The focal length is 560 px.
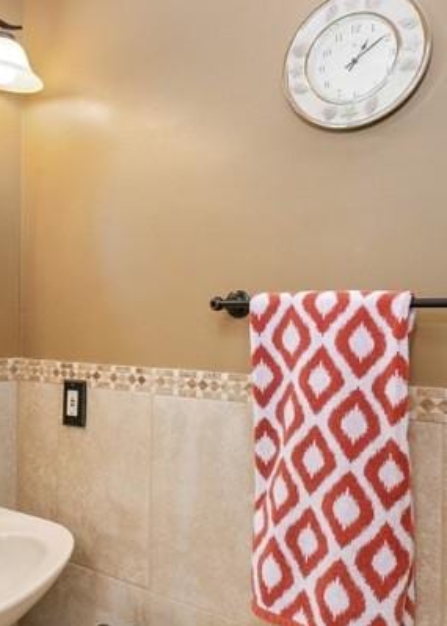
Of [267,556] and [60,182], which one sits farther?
[60,182]

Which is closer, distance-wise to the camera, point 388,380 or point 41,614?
point 388,380

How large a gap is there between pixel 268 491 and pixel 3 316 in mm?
951

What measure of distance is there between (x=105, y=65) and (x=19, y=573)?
4.09 ft

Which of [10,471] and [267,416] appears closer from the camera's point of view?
[267,416]

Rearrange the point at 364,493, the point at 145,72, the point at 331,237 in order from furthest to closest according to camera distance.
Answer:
the point at 145,72, the point at 331,237, the point at 364,493

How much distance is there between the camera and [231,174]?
4.16ft

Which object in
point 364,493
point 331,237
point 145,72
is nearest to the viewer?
point 364,493

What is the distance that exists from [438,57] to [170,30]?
639mm

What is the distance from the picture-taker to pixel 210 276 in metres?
1.27

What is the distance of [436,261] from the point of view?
1.02 metres

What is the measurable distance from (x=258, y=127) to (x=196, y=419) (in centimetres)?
63

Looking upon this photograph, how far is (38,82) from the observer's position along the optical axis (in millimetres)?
1564

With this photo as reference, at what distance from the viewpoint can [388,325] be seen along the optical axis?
0.95 meters

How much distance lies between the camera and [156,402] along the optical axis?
1.32 meters

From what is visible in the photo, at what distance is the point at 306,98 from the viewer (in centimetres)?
117

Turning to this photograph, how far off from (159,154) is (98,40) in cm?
39

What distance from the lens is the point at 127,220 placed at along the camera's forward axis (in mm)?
1421

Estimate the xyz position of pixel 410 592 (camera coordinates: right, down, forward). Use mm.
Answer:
(327, 491, 939)

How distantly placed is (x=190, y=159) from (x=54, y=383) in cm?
69

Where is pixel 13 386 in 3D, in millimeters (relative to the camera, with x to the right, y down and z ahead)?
(-607, 219, 1591)

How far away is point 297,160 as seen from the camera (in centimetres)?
118

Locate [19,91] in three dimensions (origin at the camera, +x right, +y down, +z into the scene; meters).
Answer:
(-0.55, -0.57, 1.59)
